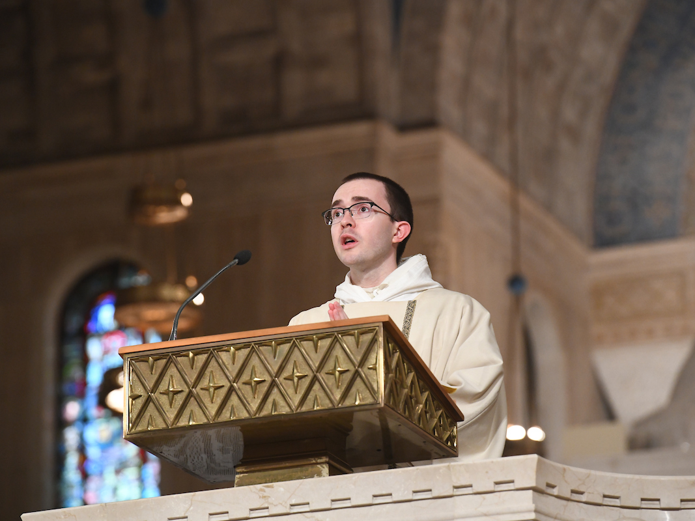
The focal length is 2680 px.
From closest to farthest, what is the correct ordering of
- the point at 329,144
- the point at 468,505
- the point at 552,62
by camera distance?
the point at 468,505
the point at 329,144
the point at 552,62

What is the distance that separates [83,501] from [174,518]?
20497 millimetres

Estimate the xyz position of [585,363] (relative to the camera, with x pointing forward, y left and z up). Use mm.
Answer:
(31529, -2805, -1215)

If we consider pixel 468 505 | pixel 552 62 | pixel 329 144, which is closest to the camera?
pixel 468 505

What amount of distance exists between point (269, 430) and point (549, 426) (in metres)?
25.1

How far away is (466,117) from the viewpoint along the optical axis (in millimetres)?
26477

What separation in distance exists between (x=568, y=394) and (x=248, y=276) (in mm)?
6411

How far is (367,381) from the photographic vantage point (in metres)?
4.91

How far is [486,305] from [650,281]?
6.04 m

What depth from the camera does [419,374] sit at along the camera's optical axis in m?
5.39

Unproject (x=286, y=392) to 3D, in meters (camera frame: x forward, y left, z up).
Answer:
(5.00, 0.11, -0.25)

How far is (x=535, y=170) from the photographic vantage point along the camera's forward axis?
29.5 m

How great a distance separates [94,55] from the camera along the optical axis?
2702cm

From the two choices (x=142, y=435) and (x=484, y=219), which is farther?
(x=484, y=219)

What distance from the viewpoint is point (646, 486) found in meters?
4.95

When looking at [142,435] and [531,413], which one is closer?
[142,435]

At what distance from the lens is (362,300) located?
21.4ft

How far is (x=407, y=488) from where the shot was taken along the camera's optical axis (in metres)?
4.75

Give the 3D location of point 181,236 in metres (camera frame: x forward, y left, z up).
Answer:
(25.81, 1.60, 0.23)

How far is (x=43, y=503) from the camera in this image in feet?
82.0

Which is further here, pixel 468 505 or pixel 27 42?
pixel 27 42

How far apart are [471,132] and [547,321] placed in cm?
390

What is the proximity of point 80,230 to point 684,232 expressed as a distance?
28.5 ft
